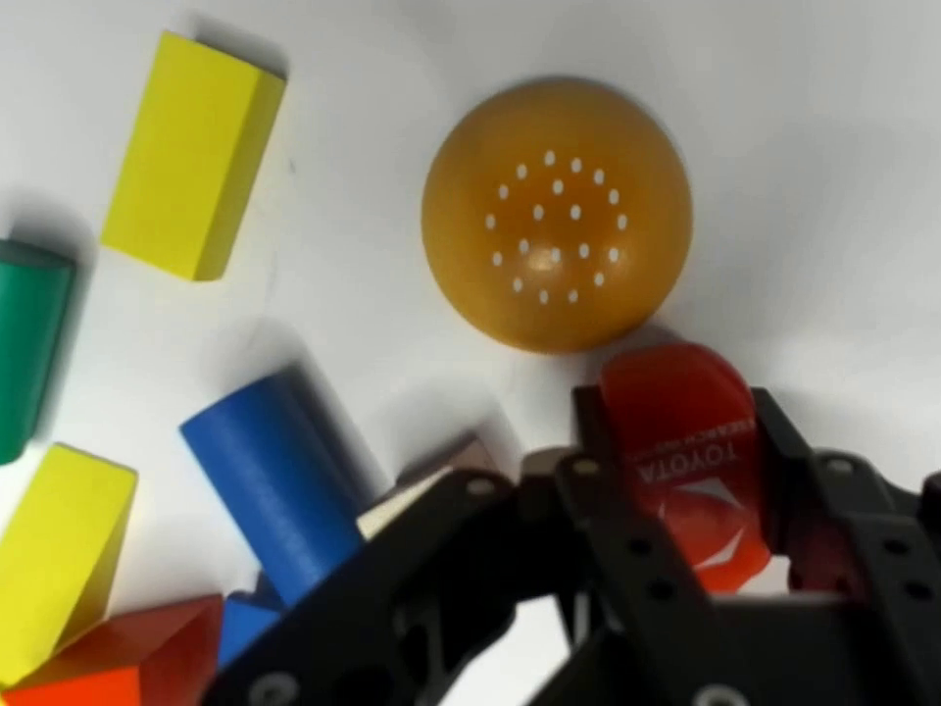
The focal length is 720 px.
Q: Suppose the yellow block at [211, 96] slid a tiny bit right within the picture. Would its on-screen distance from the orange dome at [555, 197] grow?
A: No.
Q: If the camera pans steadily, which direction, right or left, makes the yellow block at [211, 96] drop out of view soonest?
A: Right.
